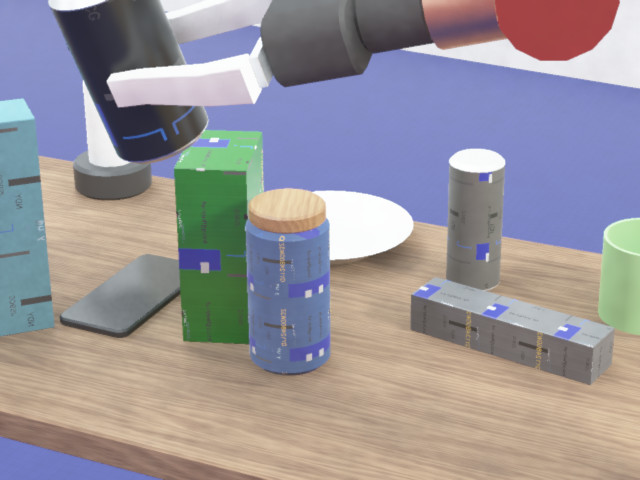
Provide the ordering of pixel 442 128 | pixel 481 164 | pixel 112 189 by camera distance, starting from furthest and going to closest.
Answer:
pixel 442 128
pixel 112 189
pixel 481 164

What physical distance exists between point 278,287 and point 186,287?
0.115 m

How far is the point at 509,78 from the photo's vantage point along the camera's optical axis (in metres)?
4.946

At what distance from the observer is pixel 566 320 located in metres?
1.333

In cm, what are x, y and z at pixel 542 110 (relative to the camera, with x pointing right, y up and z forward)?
(69.1, 40.2, 466.2)

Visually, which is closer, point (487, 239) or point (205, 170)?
point (205, 170)

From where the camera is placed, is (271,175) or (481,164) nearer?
(481,164)

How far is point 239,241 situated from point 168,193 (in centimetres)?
38.7

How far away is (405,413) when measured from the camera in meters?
1.266

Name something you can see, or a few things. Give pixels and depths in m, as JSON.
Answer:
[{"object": "box", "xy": [216, 233], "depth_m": 1.334}, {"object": "can", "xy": [475, 218], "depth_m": 1.431}]

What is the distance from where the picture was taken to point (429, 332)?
138.8cm

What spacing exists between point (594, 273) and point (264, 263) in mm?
395

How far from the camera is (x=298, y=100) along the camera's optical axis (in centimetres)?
476.7

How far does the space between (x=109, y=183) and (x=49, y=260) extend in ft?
0.525

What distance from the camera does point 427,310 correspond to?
1380mm

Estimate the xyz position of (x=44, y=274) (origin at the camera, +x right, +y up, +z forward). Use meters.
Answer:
(-0.255, -0.032, 1.387)

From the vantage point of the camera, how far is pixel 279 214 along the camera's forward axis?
1267mm

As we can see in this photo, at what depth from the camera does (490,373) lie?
1326 mm
